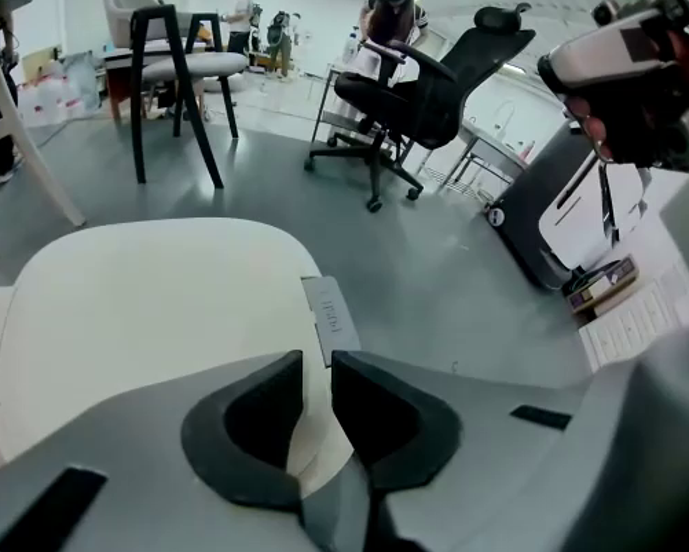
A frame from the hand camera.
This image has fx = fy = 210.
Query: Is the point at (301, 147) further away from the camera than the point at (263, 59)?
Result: No.
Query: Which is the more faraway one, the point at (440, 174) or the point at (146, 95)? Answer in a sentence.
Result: That's the point at (440, 174).
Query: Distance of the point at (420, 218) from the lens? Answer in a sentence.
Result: Its depth is about 105.5 centimeters.
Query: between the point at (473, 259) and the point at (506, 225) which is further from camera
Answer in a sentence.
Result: The point at (506, 225) sits farther back.
